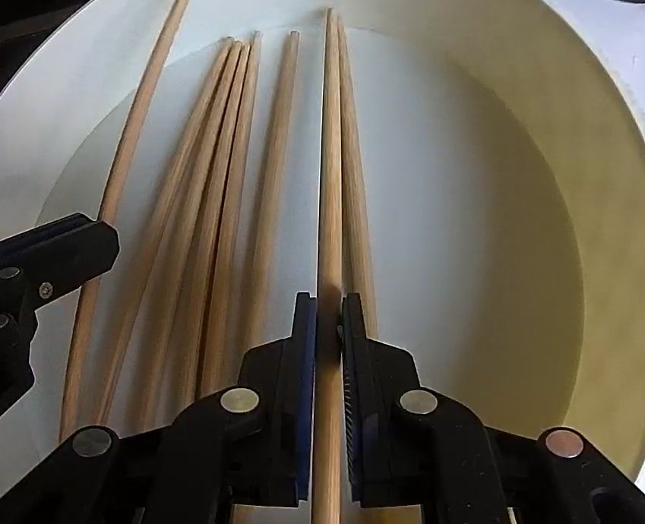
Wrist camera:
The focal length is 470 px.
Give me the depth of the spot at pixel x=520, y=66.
That's 14.1 cm.
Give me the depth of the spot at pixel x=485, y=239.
That's 15.7 cm.
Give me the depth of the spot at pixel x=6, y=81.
That's 33.6 cm.
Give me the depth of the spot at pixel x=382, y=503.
That's 7.0 cm.
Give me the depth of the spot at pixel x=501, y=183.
That's 16.0 cm.
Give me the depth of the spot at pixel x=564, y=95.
That's 12.5 cm.
